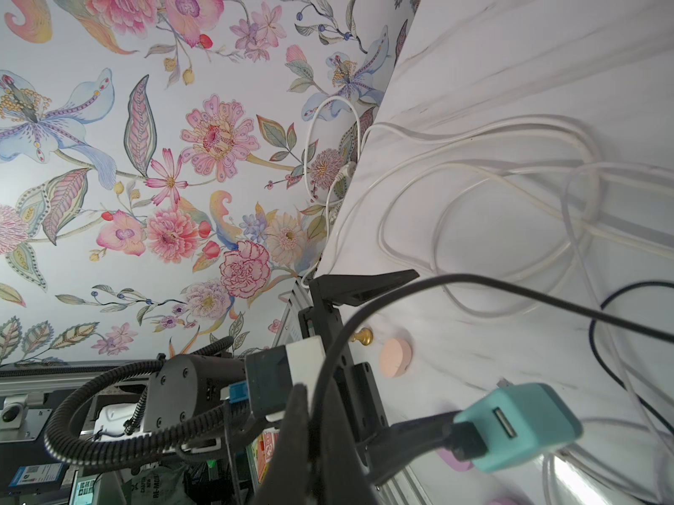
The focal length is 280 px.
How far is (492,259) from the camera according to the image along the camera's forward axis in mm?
372

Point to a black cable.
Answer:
[522,291]

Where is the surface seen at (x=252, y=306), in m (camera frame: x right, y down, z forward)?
(-0.237, 0.138, 0.760)

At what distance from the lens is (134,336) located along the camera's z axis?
638mm

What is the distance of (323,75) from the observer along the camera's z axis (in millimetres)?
574

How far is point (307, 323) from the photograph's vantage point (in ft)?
0.782

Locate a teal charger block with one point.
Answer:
[522, 428]

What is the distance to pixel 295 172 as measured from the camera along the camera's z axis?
2.100 feet

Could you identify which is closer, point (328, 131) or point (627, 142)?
point (627, 142)

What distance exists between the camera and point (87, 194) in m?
0.467

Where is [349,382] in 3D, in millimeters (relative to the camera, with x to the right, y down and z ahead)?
(8, 92, 222)

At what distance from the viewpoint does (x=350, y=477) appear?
0.207ft

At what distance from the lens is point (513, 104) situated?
1.220 ft

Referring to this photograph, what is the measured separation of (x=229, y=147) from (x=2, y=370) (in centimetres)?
65.1

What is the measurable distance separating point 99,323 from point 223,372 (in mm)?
587

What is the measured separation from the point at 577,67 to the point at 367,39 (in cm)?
39.5

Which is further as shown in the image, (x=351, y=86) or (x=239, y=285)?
(x=239, y=285)

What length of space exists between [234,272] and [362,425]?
1.785ft

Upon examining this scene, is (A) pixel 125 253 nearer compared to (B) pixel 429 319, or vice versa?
(B) pixel 429 319
